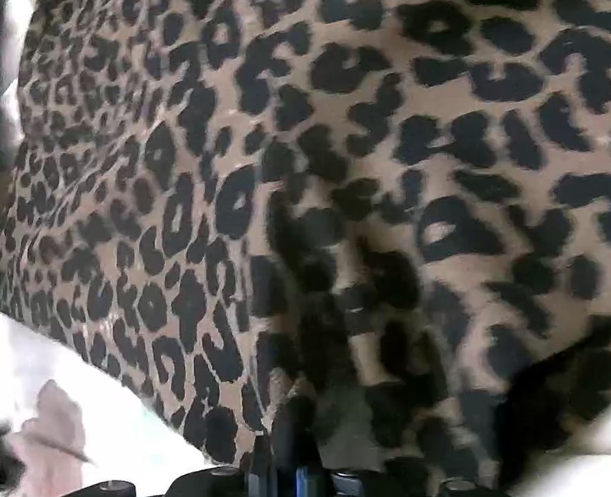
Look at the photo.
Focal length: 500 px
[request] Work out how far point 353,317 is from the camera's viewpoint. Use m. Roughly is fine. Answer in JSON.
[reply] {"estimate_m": 0.15}
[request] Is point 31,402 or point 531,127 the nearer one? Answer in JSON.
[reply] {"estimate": "point 531,127"}
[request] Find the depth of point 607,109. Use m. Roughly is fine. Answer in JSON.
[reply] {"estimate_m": 0.11}
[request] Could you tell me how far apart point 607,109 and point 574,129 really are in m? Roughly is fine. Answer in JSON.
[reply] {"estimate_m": 0.01}
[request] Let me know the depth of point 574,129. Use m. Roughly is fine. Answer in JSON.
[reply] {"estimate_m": 0.12}
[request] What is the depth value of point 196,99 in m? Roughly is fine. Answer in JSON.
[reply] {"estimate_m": 0.20}
